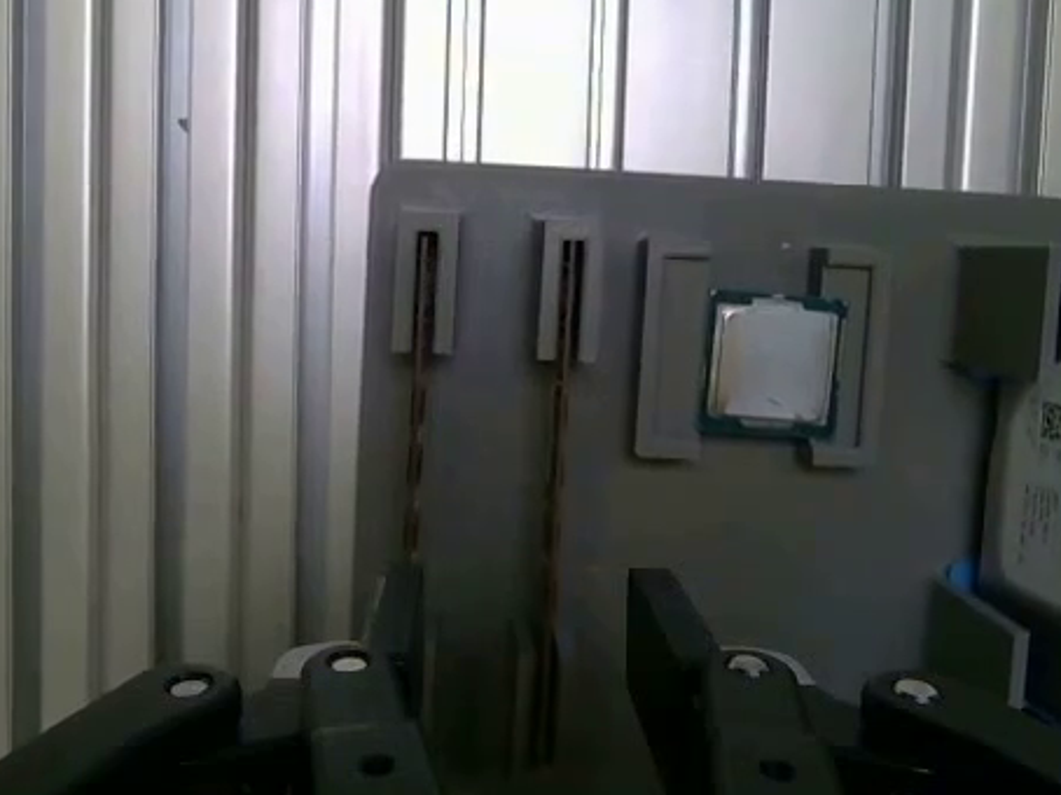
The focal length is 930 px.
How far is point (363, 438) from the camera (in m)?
0.250
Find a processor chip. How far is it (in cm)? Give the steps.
Pixel: (774, 344)
Endpoints: (767, 436), (778, 296)
Size in the image = sqrt((778 - 767)**2 + (436 - 296)**2) = 140 px
True size ~ 3.7 cm
Depth = focal length * true size / size in the image = 930 * 3.7 / 140 = 24.6 cm
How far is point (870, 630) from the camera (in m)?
0.253
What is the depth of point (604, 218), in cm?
24.4
